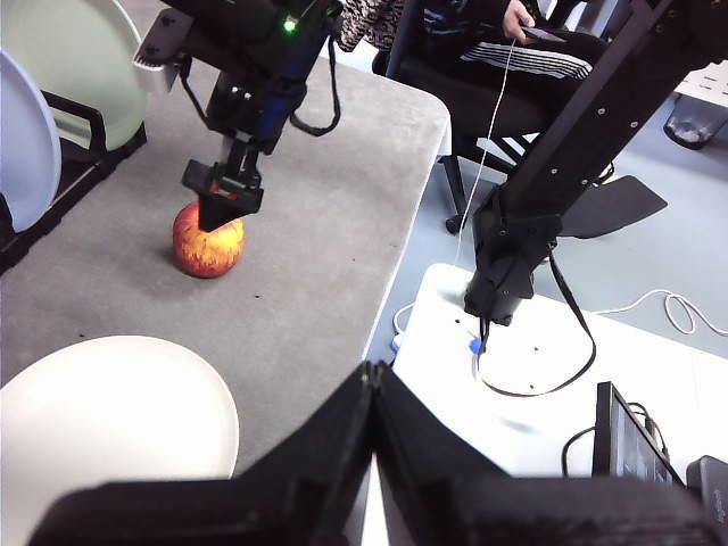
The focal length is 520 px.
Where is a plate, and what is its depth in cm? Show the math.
Position in the image: (29, 135)
Endpoints: (30, 77), (30, 225)
Apparent size = 225 - 77 = 148 px
Real size ≈ 14.3 cm
Distance = focal length × real size / apparent size = 520 × 14.3 / 148 = 50.2 cm
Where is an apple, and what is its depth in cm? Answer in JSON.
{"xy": [206, 255], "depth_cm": 51.6}
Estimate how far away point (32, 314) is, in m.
0.49
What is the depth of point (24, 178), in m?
0.51
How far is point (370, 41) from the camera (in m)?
1.70
